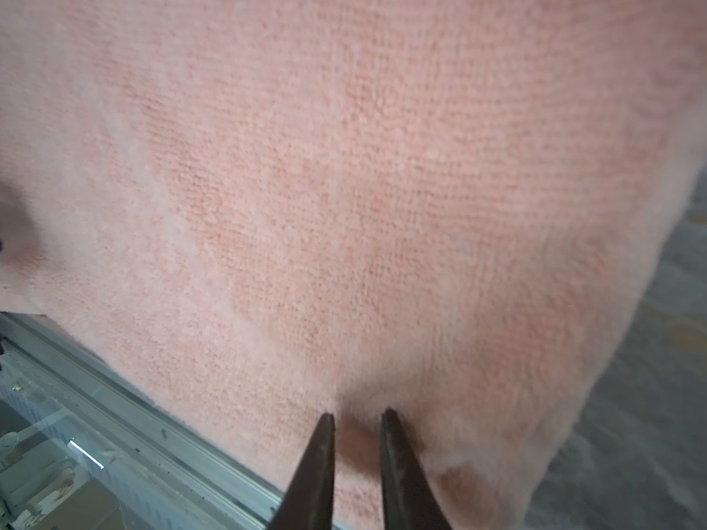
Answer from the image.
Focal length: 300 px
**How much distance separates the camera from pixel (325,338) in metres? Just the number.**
0.093

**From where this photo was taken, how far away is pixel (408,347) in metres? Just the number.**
0.085

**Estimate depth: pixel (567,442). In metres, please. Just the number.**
0.074

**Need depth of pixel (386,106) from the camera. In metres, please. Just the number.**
0.063

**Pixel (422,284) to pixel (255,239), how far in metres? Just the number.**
0.049

